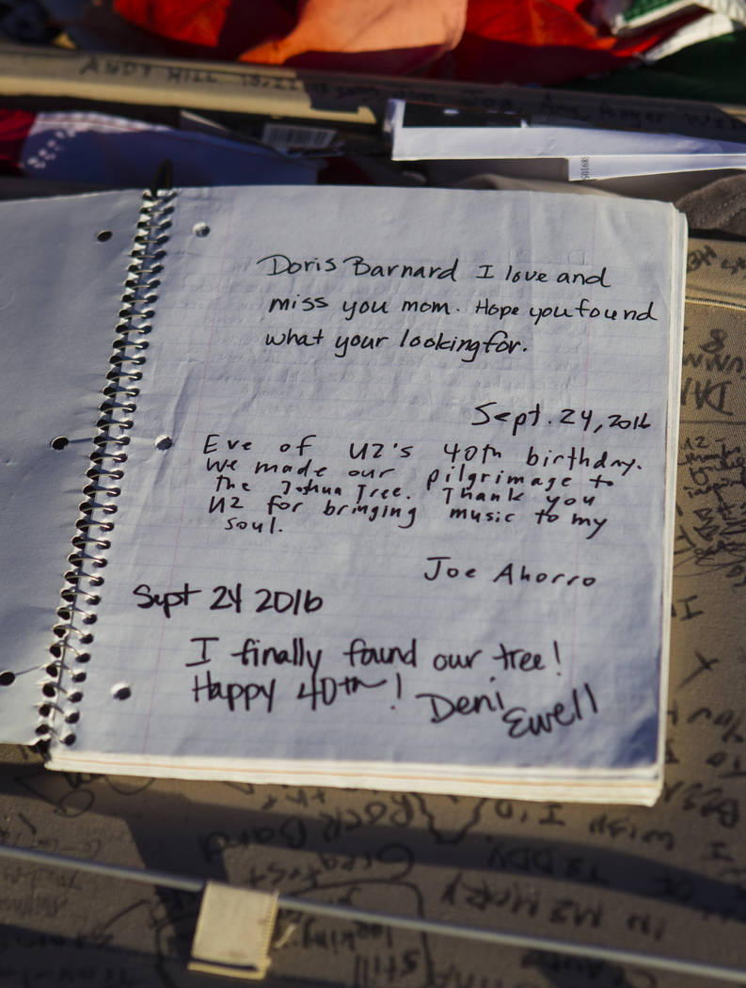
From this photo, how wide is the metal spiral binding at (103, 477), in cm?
1.3 cm
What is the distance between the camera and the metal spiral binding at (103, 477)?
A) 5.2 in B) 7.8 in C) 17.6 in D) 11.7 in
C)
